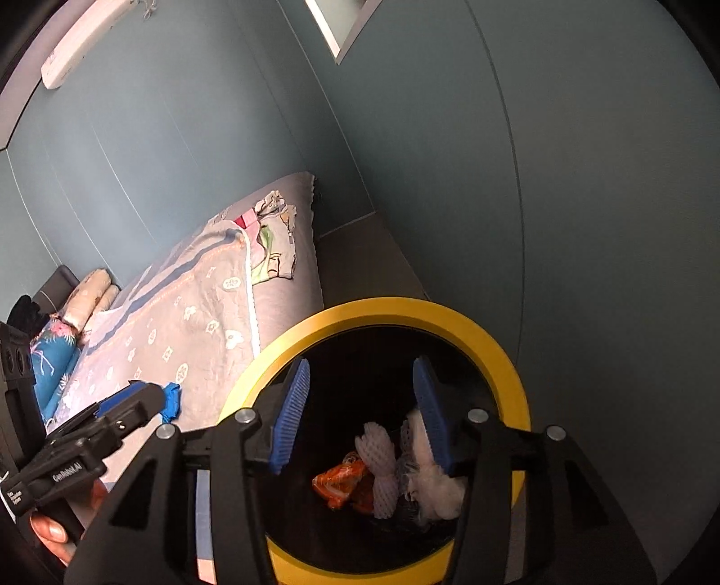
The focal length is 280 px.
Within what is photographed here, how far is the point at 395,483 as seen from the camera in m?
0.304

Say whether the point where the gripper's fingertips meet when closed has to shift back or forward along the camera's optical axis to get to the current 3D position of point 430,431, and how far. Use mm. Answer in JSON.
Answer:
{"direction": "back", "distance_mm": 43}

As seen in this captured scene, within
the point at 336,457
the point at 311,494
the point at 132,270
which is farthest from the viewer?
the point at 132,270

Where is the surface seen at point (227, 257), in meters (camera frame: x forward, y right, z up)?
(0.662, -0.351, 0.092)

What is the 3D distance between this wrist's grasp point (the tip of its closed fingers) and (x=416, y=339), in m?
0.143

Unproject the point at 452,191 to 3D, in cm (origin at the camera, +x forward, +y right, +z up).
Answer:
(37.3, 13.4, 14.8)

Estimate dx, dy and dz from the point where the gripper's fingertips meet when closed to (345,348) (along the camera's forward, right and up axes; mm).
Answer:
(169, -19, -26)

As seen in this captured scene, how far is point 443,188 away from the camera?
406 millimetres

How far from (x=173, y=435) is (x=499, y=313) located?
42.3 cm

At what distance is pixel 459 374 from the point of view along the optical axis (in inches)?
9.11

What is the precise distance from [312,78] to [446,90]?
1437mm

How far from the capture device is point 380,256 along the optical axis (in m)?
1.375

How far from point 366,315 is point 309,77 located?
156.8cm

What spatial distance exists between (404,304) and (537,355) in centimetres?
19.6

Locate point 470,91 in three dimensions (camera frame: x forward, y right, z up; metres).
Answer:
(0.190, 0.101, 0.185)

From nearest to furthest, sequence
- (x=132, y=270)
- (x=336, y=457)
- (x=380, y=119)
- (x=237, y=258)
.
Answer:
1. (x=336, y=457)
2. (x=380, y=119)
3. (x=237, y=258)
4. (x=132, y=270)

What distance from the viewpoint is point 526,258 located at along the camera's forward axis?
0.250 metres

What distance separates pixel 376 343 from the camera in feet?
0.948

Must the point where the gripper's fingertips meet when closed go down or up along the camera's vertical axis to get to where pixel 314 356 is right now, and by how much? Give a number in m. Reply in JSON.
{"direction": "down", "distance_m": 0.034}

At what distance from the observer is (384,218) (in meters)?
1.492

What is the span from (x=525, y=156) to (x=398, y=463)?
367 mm

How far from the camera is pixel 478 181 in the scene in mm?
280

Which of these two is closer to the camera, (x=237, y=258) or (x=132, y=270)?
(x=237, y=258)

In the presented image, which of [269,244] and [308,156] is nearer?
[269,244]

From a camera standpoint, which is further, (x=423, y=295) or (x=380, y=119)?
(x=423, y=295)

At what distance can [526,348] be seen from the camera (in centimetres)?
32.5

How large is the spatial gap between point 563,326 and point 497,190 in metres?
0.153
